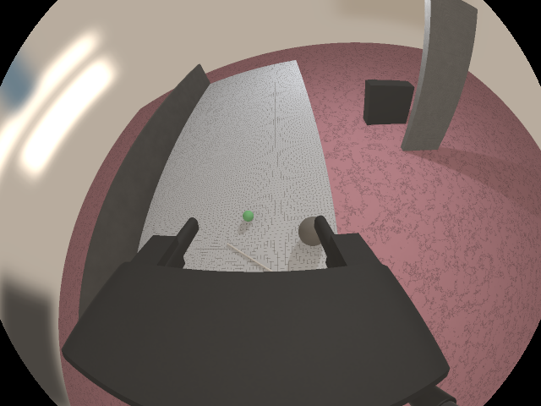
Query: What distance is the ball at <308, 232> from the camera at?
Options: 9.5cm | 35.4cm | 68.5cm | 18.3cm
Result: 35.4cm
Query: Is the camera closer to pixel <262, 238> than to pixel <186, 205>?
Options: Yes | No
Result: Yes
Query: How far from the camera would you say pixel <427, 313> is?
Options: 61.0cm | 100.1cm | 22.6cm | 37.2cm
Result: 61.0cm
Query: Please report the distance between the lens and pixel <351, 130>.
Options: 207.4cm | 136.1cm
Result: 136.1cm
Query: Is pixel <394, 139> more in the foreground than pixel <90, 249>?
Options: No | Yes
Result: No
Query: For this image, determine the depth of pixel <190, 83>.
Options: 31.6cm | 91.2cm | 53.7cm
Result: 91.2cm
